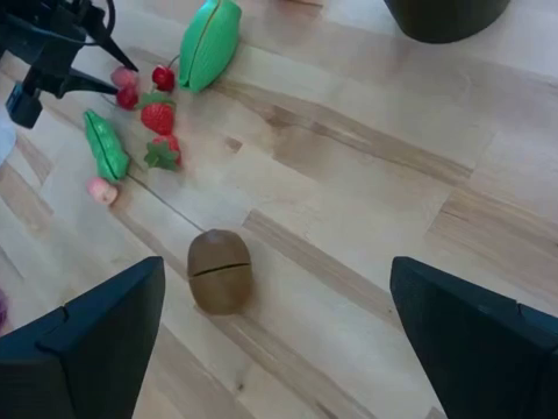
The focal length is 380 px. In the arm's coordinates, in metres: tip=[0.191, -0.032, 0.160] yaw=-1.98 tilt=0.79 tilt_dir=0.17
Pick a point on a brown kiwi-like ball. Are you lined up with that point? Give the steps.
Brown kiwi-like ball: at (220, 262)
Going straight down, the gripper lands at: (392, 296)
Error right in the picture: about -0.111 m
Error up in the picture: about 0.025 m
Picture right, in the arm's axes = (cos(yaw), sin(yaw)) = (cos(-1.98), sin(-1.98)) = (-0.398, -0.917)
Picture up, in the arm's axes = (-sin(yaw), cos(yaw)) = (0.917, -0.398)
Move = error right * picture right + error up * picture up = -0.111 * (-0.398, -0.917) + 0.025 * (0.917, -0.398) = (0.067, 0.092) m
New position = tip + move = (0.191, -0.032) + (0.067, 0.092) = (0.258, 0.060) m
Distance to move = sqrt(0.067^2 + 0.092^2) = 0.114 m
Lined up (within 0.02 m)? 0.114 >= 0.02, so no
